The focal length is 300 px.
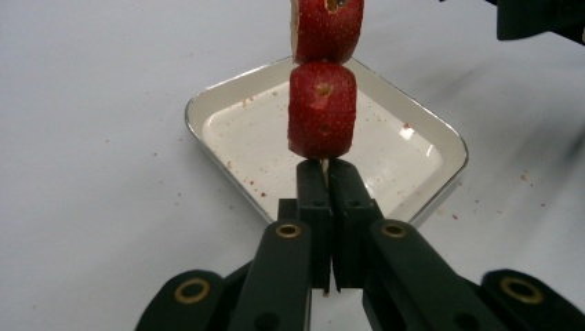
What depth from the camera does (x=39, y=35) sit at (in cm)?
24.4

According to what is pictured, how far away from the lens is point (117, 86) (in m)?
0.220

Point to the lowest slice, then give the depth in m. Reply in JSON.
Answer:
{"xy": [322, 119], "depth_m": 0.077}

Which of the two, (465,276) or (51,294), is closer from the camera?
(51,294)

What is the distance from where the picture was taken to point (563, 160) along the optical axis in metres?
0.236

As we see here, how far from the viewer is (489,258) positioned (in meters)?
0.174

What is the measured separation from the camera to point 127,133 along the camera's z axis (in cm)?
19.5

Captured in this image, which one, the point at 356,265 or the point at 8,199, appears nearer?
the point at 356,265

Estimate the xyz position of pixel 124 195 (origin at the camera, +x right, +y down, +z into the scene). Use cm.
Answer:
(-9.5, 1.7, 16.8)

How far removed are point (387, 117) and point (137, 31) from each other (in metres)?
0.230

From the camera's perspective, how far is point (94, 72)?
226mm

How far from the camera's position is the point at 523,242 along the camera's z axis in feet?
0.605

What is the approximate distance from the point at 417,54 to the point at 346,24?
0.882 ft

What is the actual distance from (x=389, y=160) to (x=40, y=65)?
0.874 feet

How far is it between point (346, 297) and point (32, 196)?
0.175 metres

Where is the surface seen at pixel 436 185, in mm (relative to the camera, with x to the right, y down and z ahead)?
(95, 13, 197)

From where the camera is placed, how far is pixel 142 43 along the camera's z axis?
25.5 centimetres

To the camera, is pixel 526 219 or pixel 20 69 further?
pixel 20 69
